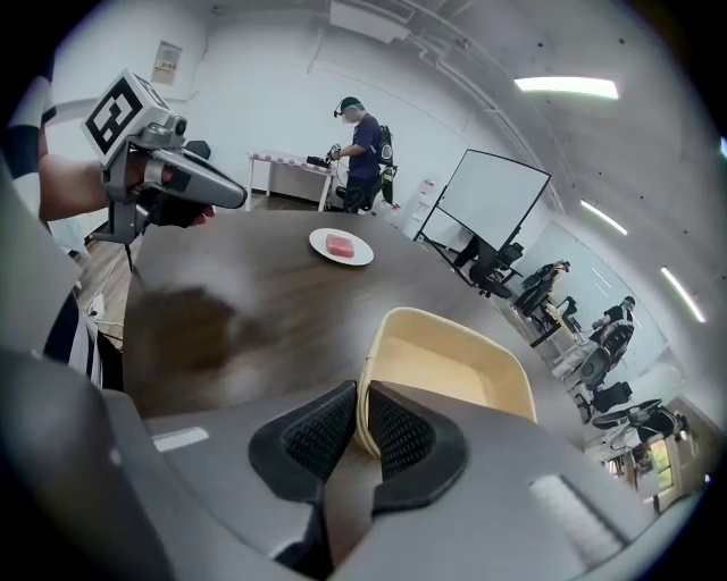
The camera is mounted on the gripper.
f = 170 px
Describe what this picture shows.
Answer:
A gripper holds the edge of a pale yellow bin over a dark wooden table with a pinkish-red item on a white plate, in a bright room where several people are working in the background.
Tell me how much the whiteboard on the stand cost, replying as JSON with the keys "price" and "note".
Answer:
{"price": null, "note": "The price can't be told from the photo."}
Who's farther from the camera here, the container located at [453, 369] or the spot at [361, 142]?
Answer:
the spot at [361, 142]
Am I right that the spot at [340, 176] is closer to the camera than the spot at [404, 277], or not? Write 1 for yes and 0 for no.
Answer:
0
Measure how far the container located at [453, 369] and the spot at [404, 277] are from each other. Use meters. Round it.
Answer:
I'd say 0.3 m.
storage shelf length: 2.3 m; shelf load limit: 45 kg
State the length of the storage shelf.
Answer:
2.3 m
